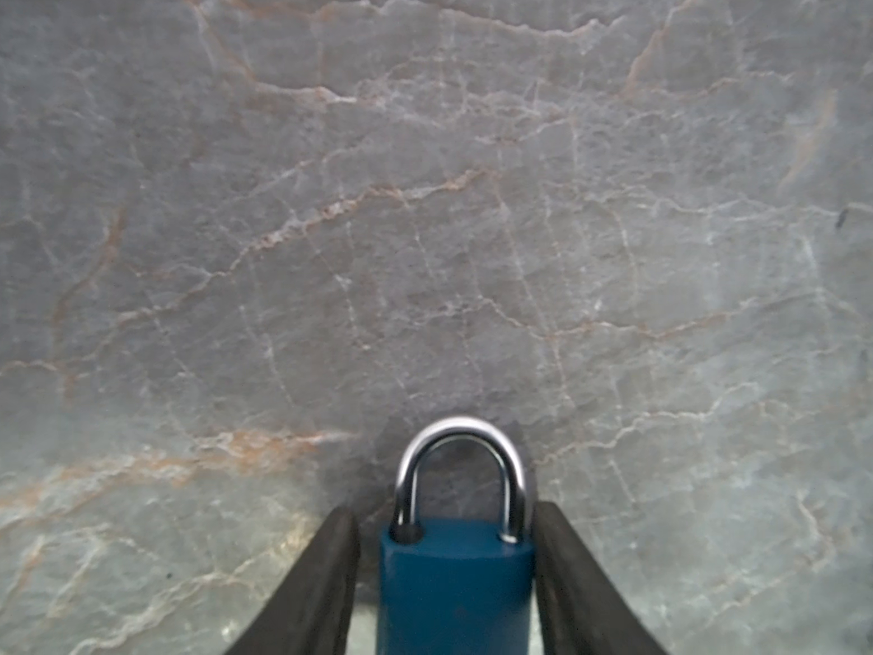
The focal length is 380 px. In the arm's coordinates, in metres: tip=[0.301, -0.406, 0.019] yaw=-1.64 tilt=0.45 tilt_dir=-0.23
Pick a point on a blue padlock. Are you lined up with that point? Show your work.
Blue padlock: pixel (454, 583)
Spot straight below the gripper: (434, 532)
Error right in the picture ≈ 0.003 m
Error up in the picture ≈ -0.004 m
Picture right, in the arm's axes = (cos(yaw), sin(yaw)) = (cos(-1.64), sin(-1.64)) = (-0.069, -0.998)
Picture up, in the arm's axes = (-sin(yaw), cos(yaw)) = (0.998, -0.069)
Move = error right * picture right + error up * picture up = 0.003 * (-0.069, -0.998) + (-0.004) * (0.998, -0.069) = (-0.004, -0.003) m
Goal = tip + move = (0.301, -0.406) + (-0.004, -0.003) = (0.297, -0.409) m
Distance to move = sqrt((-0.004)^2 + (-0.003)^2) = 0.005 m
Lined up (within 0.02 m)? 0.005 < 0.02, so yes
